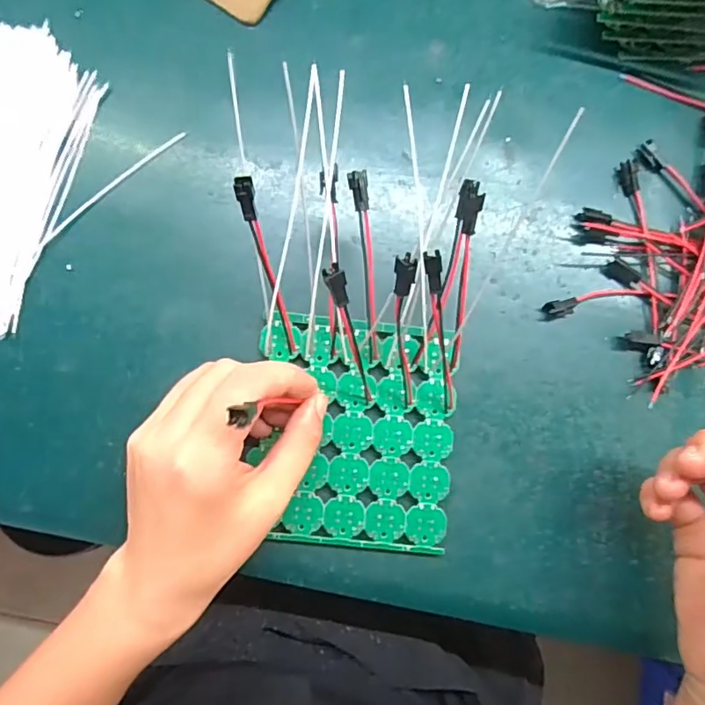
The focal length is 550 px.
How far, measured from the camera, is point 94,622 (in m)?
0.255

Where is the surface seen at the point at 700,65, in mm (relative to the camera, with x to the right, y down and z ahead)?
(208, -172, 329)

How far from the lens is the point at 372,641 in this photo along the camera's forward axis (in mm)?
375

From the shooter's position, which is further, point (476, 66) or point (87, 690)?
point (476, 66)

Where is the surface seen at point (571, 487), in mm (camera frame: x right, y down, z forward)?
(123, 75, 307)

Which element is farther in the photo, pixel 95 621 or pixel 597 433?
pixel 597 433

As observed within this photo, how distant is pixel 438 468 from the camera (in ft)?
0.968

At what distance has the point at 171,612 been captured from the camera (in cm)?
24.6

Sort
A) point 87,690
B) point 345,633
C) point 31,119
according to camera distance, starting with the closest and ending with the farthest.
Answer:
point 87,690 < point 31,119 < point 345,633

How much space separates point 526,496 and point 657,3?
0.283 meters

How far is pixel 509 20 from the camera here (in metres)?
0.329

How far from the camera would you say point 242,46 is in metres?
0.318

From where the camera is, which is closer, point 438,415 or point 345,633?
point 438,415

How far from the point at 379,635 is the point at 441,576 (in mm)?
113

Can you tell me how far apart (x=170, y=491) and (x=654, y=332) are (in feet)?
0.882

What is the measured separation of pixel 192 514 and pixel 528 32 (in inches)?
12.90

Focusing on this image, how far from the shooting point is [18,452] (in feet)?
0.958

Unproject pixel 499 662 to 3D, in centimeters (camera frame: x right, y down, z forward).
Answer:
(11.7, 24.6, 43.6)

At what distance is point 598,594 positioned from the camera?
1.000 ft

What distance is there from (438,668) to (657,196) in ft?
1.107

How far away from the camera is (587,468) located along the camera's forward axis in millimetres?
309

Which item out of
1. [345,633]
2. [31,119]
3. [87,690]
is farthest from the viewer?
[345,633]

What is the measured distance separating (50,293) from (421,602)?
26.3 cm
